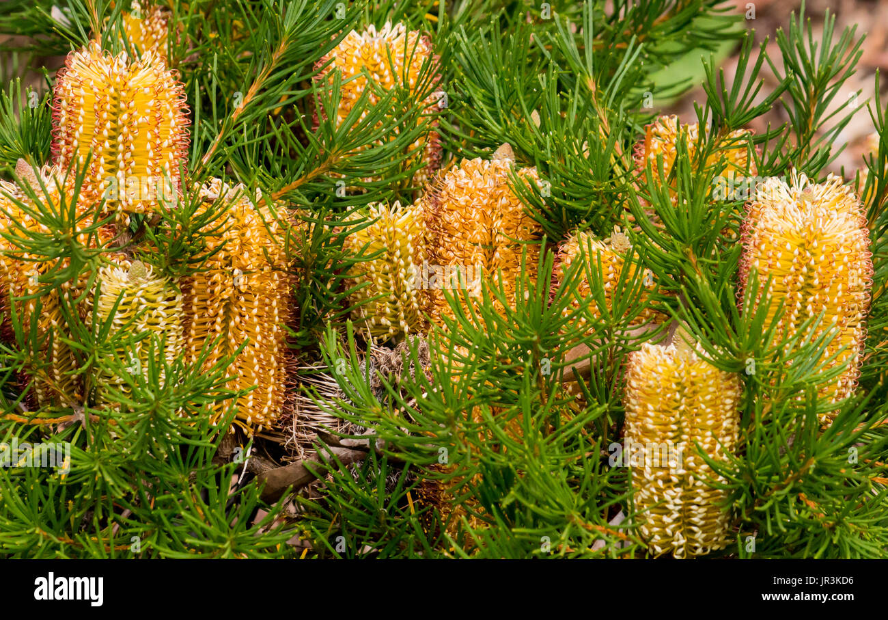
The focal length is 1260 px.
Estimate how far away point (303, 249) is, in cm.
76.5
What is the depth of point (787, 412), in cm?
67.2
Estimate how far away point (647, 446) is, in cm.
66.3
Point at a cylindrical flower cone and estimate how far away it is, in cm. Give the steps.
Position in the image: (243, 305)
Endpoints: (233, 189), (252, 432)
Span in pixels = sqrt((252 - 233)^2 + (432 - 189)^2) = 244 px
Physical span: about 14.0 cm
Depth = focal length * physical span / span in pixels = 1260 * 14.0 / 244 = 72.3 cm
